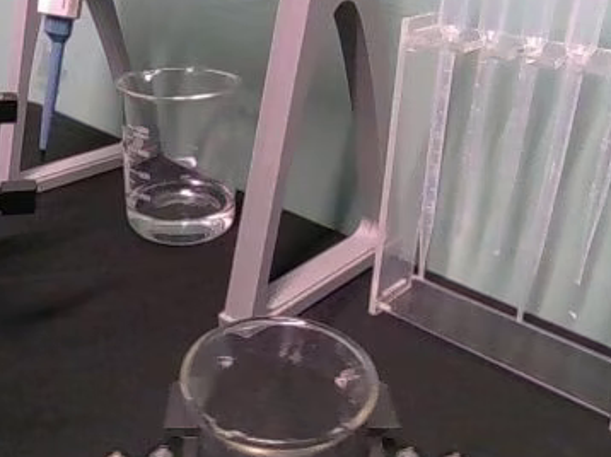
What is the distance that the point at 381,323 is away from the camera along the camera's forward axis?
0.430 meters

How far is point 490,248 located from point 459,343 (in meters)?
0.077

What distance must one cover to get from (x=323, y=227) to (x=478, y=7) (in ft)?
0.761

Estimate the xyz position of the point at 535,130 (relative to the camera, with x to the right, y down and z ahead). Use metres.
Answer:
(0.135, -0.059, 0.407)

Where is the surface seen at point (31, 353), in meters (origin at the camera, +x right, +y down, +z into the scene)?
(-0.157, 0.072, 0.378)

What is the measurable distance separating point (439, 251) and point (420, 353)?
0.324 ft

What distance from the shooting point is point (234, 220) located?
0.544 meters

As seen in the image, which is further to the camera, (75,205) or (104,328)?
(75,205)

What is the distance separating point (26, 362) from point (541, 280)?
1.038 feet

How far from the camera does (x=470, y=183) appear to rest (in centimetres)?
44.5

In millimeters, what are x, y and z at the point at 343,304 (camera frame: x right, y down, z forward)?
(24, 49, 445)

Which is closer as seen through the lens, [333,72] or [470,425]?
[470,425]

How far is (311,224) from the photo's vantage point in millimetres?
550

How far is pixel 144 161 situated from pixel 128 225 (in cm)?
7.1

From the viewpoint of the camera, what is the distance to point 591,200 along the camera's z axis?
40.1 centimetres

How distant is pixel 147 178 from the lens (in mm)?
481

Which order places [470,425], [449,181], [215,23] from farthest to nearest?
[215,23] > [449,181] > [470,425]

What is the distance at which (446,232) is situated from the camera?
47.1 cm

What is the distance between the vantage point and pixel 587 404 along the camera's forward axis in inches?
14.63

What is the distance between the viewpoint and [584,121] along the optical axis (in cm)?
38.8

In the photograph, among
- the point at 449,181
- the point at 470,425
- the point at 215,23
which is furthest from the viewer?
the point at 215,23

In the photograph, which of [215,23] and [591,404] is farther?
[215,23]

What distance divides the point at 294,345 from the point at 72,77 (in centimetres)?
64.0
